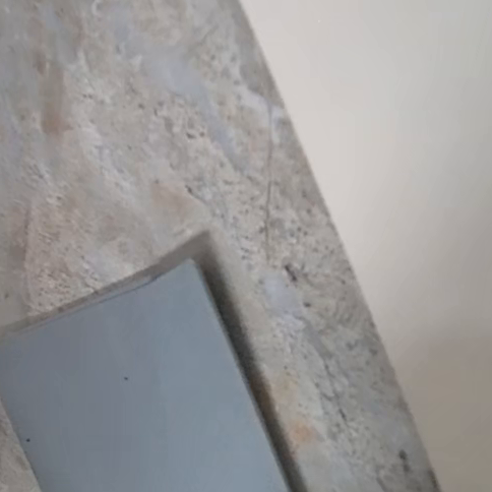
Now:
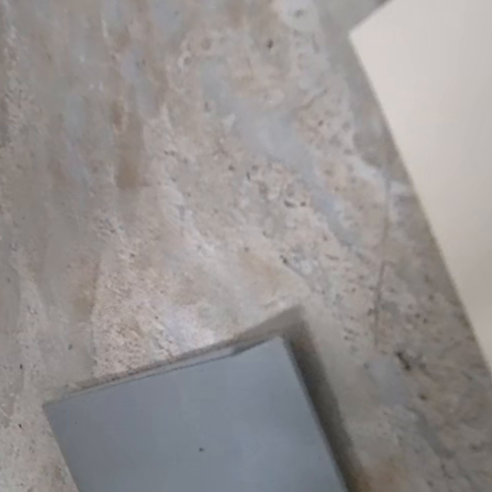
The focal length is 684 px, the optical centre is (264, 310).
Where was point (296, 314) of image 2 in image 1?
[202, 239]
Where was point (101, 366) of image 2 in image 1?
[34, 310]
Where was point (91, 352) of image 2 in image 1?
[26, 298]
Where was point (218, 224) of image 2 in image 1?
[132, 160]
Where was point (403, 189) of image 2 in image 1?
[280, 113]
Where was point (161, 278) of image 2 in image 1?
[85, 217]
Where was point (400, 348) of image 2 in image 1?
[287, 261]
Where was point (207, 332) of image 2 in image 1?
[127, 266]
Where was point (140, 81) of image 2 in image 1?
[60, 29]
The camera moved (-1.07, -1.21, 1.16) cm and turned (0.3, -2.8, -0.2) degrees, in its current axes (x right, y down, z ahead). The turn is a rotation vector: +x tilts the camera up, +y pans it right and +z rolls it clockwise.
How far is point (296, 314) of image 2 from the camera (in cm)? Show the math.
In image 1: (202, 239)
Lens distortion: small
Corrected for the turn = (202, 239) rotated by (-0.3, 2.8, 0.2) degrees = (236, 243)
Shift in y = 243 - 314 = -71 px
Pixels from centre = 243 - 310 = -67 px
Depth = (focal length × move down - pixels from centre × move ahead) / shift = (684 × (-1.21) - (-67) × 1.16) / (-71) = (-827.64 - (-77.72)) / (-71) = -749.92 / (-71) = 10.6 cm
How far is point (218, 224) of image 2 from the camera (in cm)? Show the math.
In image 1: (132, 160)
Lens distortion: small, but non-square pixels can throw off triangulation
Depth by eye ≈ 12.1 cm
